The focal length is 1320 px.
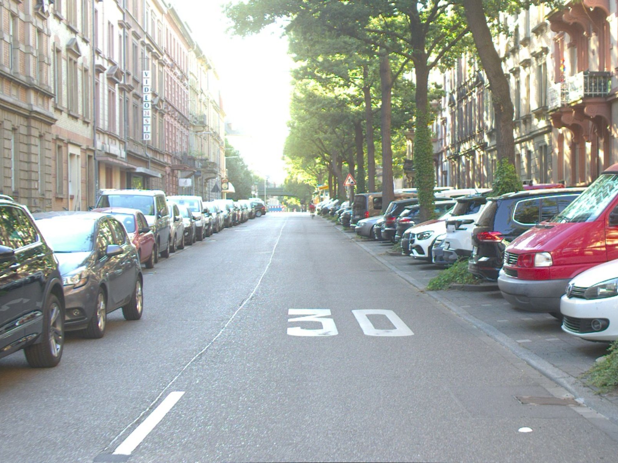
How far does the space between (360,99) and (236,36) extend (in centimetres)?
3282

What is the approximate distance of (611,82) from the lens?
145ft

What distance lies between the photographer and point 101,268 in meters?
15.4

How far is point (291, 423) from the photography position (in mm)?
9550

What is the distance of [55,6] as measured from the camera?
4734cm

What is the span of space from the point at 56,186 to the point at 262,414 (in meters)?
39.5

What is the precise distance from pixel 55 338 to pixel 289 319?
5.80m

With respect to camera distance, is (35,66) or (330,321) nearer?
(330,321)

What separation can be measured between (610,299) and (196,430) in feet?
16.7

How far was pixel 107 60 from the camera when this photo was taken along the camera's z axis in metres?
61.3

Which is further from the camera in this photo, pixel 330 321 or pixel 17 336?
pixel 330 321

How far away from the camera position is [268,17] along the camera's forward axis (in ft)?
113

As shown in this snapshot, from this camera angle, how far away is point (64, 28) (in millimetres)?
50607

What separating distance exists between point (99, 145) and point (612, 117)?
919 inches

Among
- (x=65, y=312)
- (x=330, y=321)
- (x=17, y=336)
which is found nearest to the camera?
(x=17, y=336)

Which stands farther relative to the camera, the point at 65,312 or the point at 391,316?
the point at 391,316

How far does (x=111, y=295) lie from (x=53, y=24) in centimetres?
3422

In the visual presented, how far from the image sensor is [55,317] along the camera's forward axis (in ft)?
40.8

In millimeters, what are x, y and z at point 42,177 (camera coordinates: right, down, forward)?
(-9185, -1862, 45795)

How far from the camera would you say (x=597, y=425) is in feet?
30.9

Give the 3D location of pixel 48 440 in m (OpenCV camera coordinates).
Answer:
(-1.73, 1.38, 8.84)

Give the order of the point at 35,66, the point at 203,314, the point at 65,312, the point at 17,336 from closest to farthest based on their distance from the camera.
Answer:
1. the point at 17,336
2. the point at 65,312
3. the point at 203,314
4. the point at 35,66

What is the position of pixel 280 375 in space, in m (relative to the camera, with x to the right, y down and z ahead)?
(-0.26, 1.32, 12.28)
